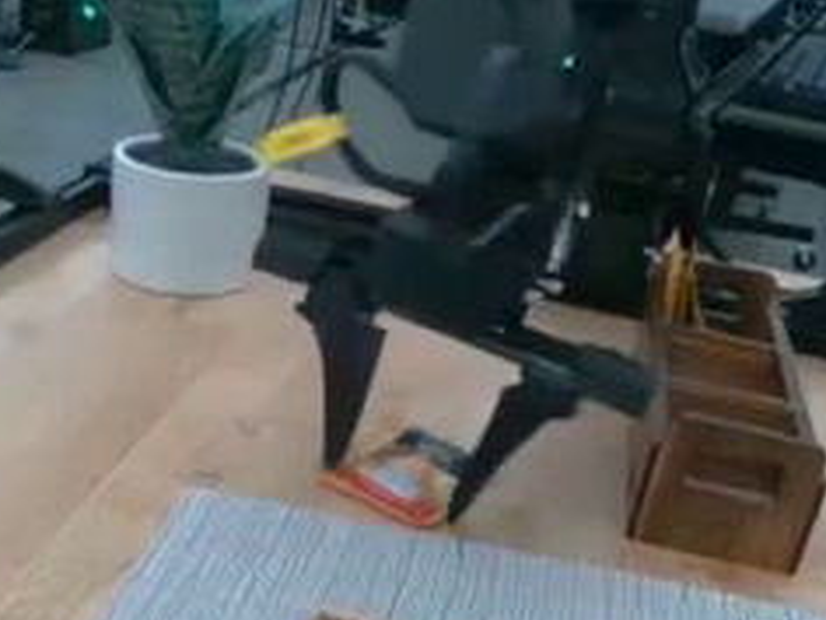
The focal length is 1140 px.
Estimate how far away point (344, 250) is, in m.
0.503
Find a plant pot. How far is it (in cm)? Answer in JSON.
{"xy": [190, 215], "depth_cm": 66.1}
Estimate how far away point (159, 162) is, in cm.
67.8
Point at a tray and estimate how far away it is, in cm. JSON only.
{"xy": [726, 436], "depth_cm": 48.3}
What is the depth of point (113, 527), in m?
0.462
